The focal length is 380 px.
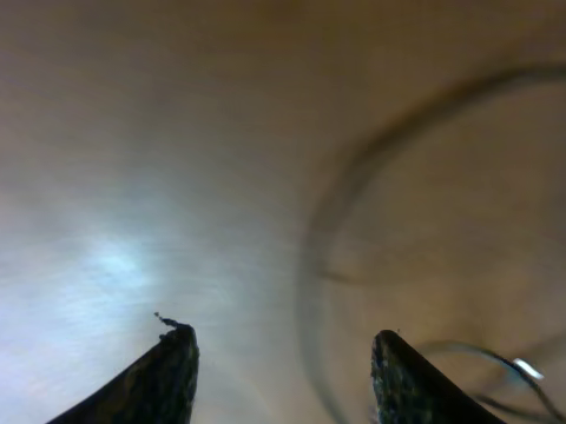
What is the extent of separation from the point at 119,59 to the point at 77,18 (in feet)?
0.046

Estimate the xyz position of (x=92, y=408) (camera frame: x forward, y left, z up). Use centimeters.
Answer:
(5.9, 2.9, -3.0)

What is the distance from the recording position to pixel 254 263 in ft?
0.569

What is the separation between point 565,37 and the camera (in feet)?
0.404

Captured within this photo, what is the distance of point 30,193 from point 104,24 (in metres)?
0.068

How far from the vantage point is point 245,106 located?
0.126 metres

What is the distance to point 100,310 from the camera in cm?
18.0

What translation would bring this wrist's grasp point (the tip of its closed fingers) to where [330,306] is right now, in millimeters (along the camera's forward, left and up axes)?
(107, -24, -16)

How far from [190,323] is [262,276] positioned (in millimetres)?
49

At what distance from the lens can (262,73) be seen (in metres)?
0.119

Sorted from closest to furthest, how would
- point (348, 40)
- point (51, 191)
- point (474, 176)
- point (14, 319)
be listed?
point (348, 40)
point (51, 191)
point (474, 176)
point (14, 319)

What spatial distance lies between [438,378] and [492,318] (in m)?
0.198

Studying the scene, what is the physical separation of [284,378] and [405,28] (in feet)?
0.694

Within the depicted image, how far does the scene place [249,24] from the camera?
11.0 cm

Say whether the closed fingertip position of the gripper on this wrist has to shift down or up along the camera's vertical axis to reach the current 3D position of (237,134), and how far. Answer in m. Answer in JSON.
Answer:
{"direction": "up", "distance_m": 0.060}

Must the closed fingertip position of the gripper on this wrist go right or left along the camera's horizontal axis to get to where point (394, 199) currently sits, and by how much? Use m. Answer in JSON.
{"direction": "right", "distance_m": 0.045}

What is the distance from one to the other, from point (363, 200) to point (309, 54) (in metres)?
0.065

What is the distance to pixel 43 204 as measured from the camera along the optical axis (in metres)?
0.140

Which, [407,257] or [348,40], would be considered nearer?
[348,40]

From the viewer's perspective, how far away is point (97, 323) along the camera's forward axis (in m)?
0.186

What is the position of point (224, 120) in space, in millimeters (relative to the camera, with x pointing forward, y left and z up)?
(128, 19, 30)

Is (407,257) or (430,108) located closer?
(430,108)

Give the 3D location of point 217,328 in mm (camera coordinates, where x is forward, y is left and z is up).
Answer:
(201, 34, -61)

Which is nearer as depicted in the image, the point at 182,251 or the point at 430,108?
the point at 430,108

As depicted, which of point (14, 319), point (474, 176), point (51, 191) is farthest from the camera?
point (14, 319)

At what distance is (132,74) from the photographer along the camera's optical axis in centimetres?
11.5

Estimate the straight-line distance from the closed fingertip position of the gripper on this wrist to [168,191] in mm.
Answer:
77
